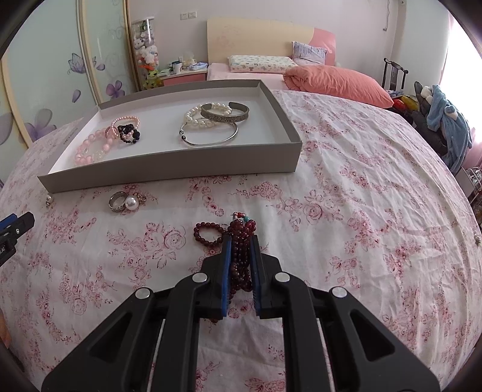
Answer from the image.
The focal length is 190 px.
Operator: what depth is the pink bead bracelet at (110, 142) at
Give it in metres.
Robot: 0.199 meters
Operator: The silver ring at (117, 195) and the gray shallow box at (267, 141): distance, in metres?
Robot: 0.170 meters
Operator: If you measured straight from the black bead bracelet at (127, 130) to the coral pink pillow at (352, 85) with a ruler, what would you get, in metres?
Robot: 1.190 meters
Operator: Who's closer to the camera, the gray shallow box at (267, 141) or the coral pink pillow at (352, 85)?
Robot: The gray shallow box
